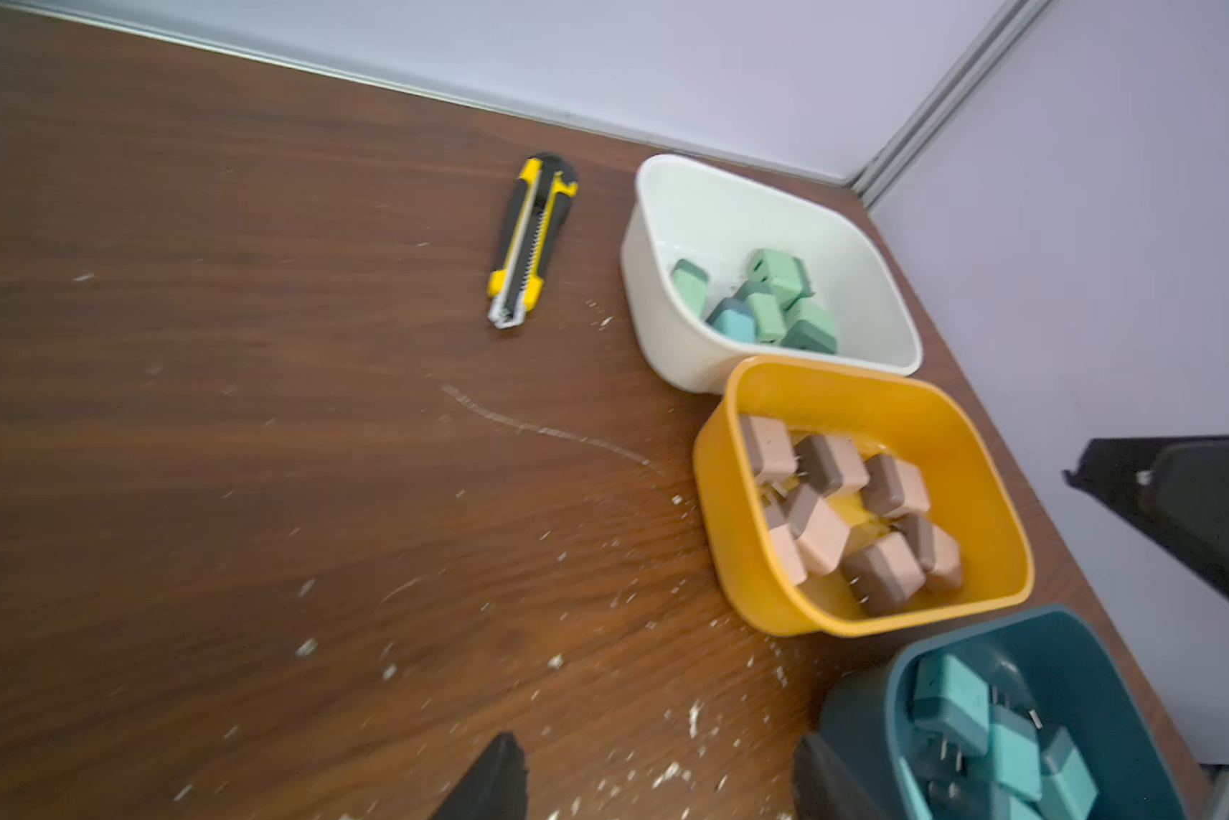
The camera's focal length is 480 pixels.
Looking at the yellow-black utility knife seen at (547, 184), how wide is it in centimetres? 3.5 centimetres.
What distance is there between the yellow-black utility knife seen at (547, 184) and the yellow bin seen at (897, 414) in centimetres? 32.2 centimetres.
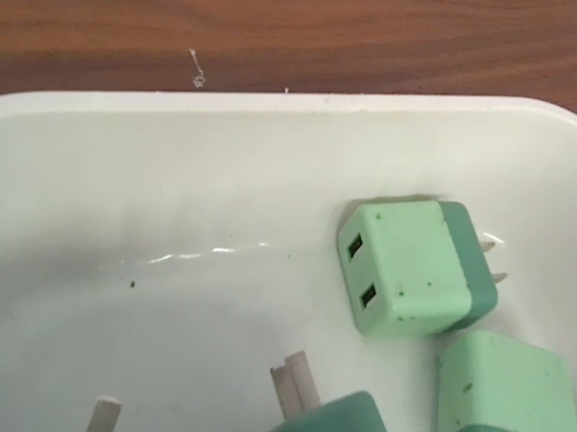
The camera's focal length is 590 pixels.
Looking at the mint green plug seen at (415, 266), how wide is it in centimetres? 4.8 centimetres.
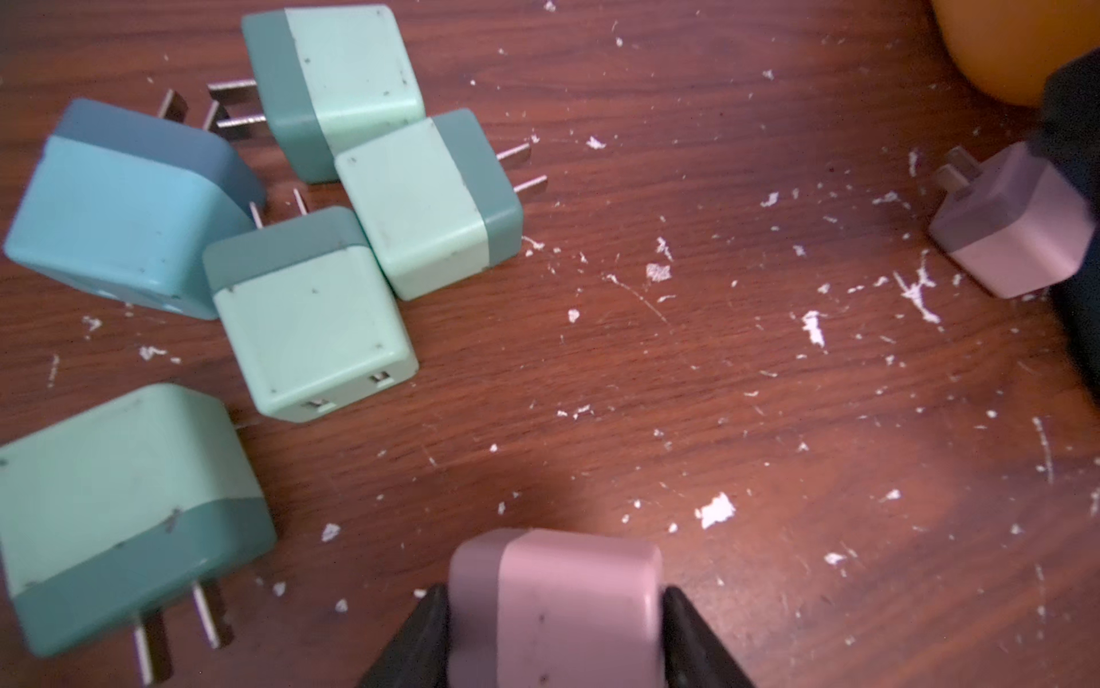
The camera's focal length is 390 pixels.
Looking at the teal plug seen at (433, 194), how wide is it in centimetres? 4.5 centimetres.
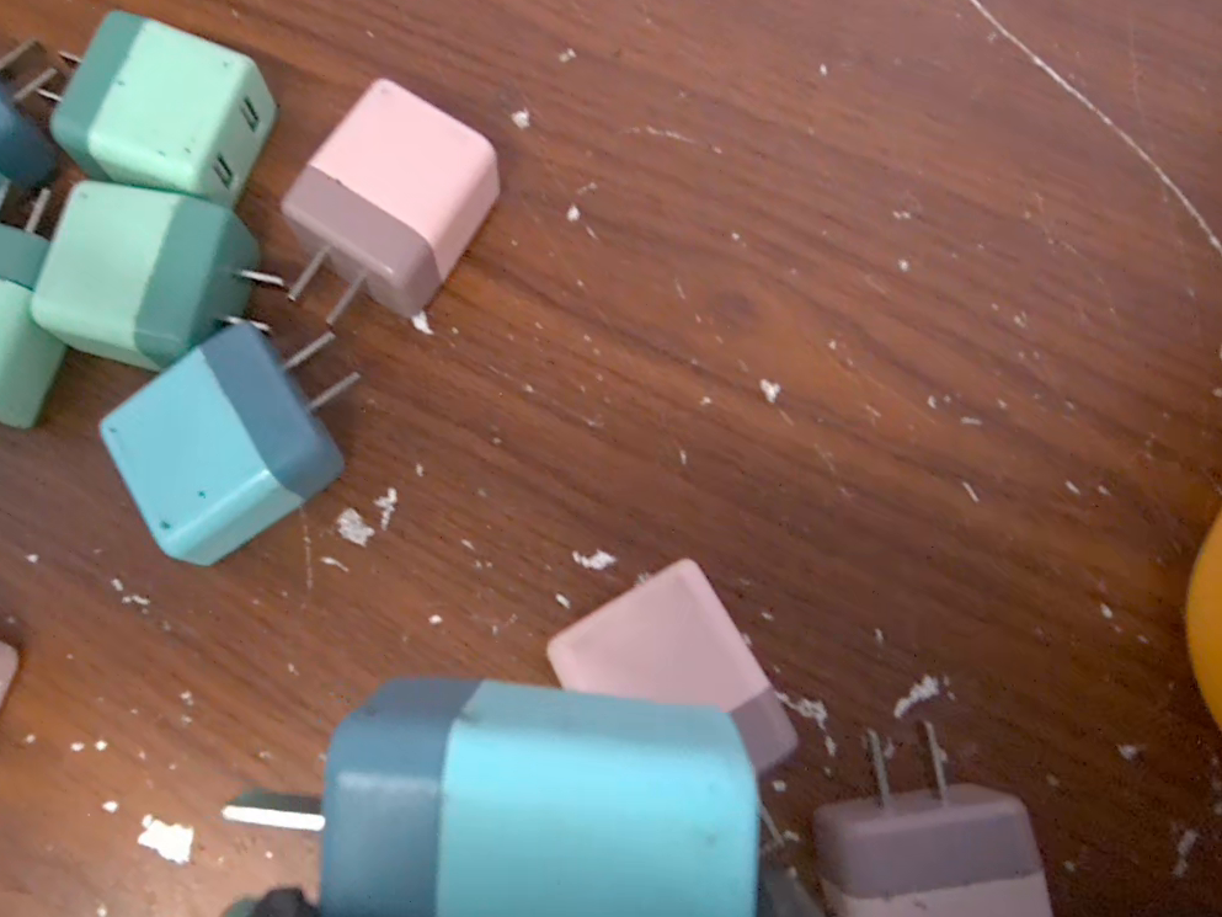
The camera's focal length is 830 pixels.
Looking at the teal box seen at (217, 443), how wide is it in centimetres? 5.1 centimetres.
